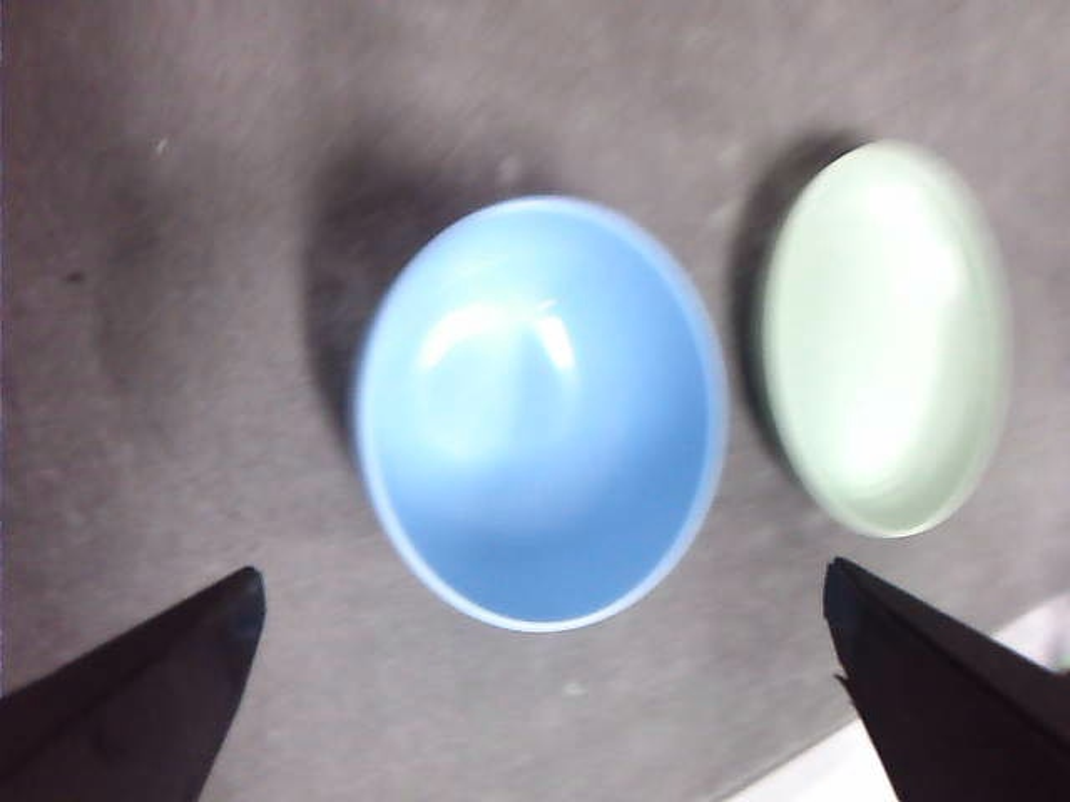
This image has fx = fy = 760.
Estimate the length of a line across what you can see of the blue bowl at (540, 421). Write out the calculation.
Physical size ≈ 14.0 cm
Opposite edges: (463, 219), (619, 609)
Size in pixels = √((619 - 463)² + (609 - 219)²) = 420 px
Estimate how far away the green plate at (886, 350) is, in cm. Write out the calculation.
Physical size ≈ 20.1 cm
Opposite edges: (885, 142), (885, 535)
Size in pixels = 535 - 142 = 393 px
Distance = focal length · physical size / size in pixels = 760 · 20.1 / 393 = 38.9 cm
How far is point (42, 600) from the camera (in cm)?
21.3
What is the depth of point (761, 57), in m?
0.376
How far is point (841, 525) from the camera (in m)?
0.407
